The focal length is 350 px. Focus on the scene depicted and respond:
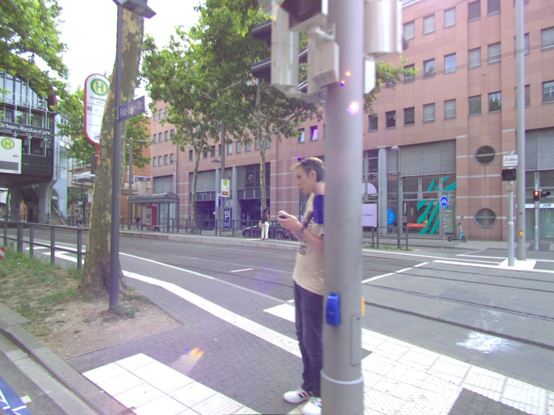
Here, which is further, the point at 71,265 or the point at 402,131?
the point at 402,131

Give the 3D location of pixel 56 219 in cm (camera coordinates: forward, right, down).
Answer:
(3933, -2566, 134)

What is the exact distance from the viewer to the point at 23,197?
43057 millimetres

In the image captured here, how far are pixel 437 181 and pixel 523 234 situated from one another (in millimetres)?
6025

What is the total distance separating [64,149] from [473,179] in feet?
131

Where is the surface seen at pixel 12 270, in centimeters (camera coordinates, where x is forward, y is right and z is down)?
(764, -599, 139)

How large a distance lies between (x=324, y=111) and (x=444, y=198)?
2105cm

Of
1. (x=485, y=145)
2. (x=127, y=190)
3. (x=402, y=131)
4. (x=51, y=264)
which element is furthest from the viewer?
(x=127, y=190)

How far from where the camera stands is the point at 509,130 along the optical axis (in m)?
22.2

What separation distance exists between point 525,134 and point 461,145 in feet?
11.5

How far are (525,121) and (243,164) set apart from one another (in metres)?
24.0

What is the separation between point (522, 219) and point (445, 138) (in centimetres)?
695

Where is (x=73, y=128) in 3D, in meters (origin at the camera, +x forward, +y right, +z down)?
(29.97, -18.07, -6.83)

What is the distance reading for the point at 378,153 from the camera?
90.1 ft

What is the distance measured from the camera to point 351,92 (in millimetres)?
2169

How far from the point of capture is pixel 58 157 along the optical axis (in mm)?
36120

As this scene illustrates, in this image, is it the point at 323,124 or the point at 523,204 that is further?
the point at 523,204

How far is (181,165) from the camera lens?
43.9 meters

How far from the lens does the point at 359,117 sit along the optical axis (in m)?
2.10

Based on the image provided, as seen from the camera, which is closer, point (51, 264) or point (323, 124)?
point (323, 124)

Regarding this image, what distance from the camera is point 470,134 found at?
77.8 ft

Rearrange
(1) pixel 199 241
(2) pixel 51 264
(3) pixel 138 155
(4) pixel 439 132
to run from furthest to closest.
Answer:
(3) pixel 138 155 → (4) pixel 439 132 → (1) pixel 199 241 → (2) pixel 51 264

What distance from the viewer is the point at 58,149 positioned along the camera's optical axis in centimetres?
3614
